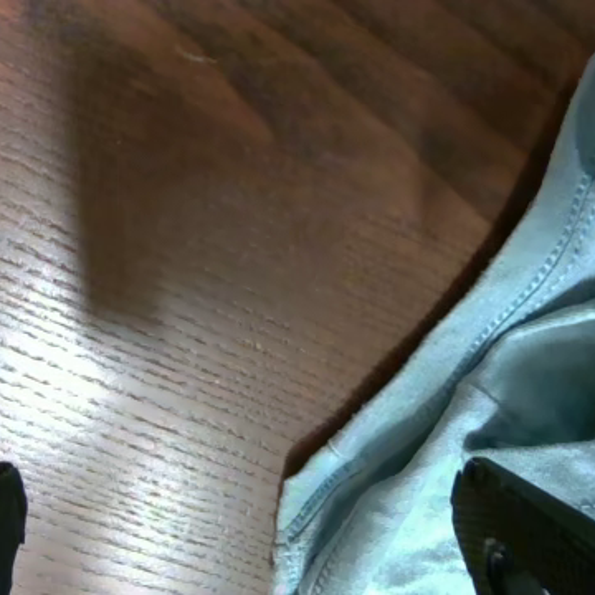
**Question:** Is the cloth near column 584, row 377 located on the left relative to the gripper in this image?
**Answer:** No

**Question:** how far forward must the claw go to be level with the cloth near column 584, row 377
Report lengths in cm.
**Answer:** 4.8 centimetres

